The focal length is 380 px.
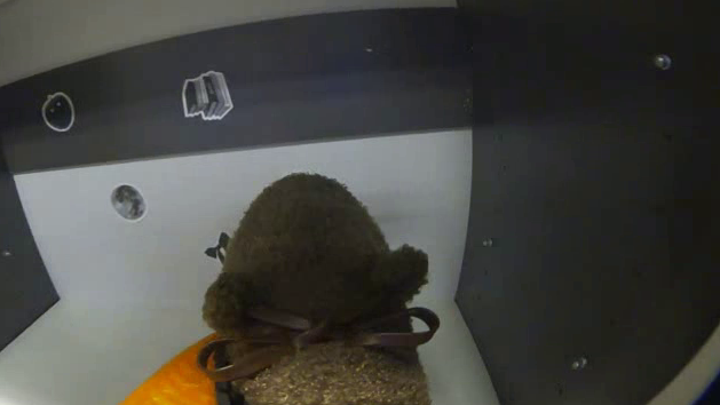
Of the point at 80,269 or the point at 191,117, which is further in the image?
the point at 80,269

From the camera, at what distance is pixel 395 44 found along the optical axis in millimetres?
283

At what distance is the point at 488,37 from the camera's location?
0.245 m

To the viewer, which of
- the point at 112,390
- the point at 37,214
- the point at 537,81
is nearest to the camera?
the point at 537,81

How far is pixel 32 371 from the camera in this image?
0.716ft

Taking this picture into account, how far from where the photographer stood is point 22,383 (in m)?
0.197

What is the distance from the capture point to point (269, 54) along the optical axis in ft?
0.903

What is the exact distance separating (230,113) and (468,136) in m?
0.214

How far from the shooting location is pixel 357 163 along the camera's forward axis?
0.318m

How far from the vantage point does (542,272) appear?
22.0 cm

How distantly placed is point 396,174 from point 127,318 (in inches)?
13.58

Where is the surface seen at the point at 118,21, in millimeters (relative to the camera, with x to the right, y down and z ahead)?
(-209, -195, 241)

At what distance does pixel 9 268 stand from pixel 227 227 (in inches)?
10.81

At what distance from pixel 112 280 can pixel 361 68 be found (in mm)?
377

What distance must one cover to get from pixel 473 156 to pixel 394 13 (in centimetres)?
15.6

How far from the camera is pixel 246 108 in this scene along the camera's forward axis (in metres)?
0.290

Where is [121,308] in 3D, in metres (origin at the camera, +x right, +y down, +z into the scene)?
(-0.275, 0.155, 0.354)

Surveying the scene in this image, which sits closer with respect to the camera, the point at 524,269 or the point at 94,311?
the point at 524,269

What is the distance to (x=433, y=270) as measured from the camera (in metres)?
0.367

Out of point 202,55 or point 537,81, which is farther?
point 202,55

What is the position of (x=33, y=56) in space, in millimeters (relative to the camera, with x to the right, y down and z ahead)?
(-324, -177, 233)

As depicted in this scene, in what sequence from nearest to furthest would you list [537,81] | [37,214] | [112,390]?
1. [537,81]
2. [112,390]
3. [37,214]

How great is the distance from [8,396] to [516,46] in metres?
0.538
